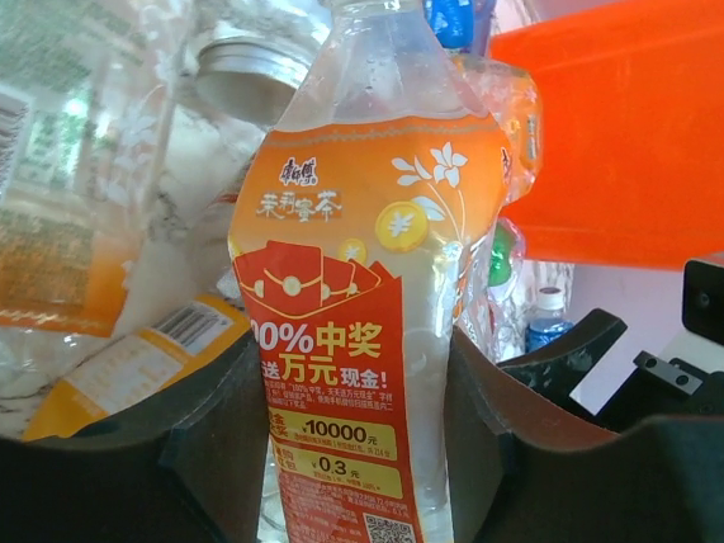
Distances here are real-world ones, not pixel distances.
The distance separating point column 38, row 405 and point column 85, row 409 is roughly 3cm.
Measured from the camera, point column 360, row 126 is 12cm away.
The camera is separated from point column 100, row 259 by 16cm.
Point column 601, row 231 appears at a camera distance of 47cm.
